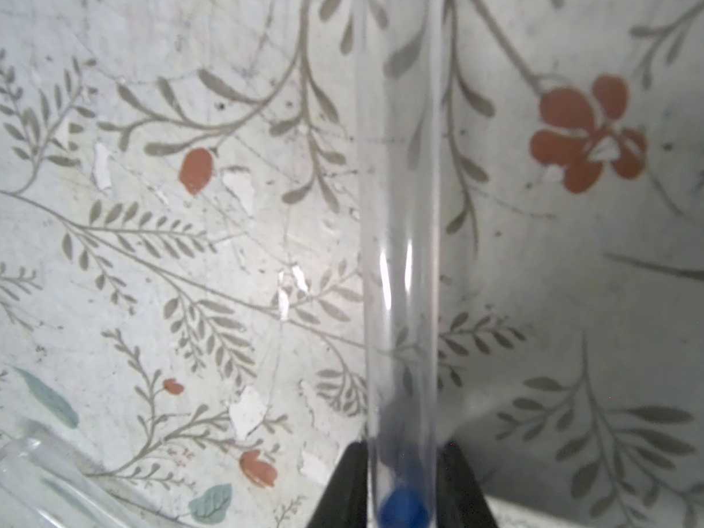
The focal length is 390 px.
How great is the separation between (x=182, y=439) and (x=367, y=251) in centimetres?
8.6

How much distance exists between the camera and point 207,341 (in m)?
0.11

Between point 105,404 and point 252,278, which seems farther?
point 105,404

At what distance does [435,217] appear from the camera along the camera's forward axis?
0.244 ft

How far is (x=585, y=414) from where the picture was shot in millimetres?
78

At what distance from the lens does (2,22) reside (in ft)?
0.31

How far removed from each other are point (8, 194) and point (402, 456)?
11.8cm

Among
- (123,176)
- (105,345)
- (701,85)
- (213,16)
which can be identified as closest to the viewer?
(701,85)

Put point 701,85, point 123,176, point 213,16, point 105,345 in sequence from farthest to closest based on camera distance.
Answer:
1. point 105,345
2. point 123,176
3. point 213,16
4. point 701,85

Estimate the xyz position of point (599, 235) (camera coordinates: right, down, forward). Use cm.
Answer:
(4.5, -0.5, 6.6)

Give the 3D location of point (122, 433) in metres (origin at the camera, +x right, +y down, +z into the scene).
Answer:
(-0.070, 0.049, 0.135)

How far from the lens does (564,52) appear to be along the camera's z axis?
58mm

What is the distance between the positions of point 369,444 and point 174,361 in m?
0.06

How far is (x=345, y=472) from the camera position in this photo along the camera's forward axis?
0.277 ft

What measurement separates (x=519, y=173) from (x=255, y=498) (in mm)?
115

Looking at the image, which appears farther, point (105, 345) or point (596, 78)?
point (105, 345)

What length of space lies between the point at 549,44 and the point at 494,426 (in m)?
0.07

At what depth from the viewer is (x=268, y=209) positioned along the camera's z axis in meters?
0.09

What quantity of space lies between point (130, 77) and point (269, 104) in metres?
0.03

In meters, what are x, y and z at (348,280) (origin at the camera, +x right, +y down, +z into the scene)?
(0.000, 0.003, 0.087)

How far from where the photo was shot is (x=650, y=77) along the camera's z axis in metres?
0.06

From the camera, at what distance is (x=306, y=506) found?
0.387 feet

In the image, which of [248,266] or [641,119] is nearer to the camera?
[641,119]
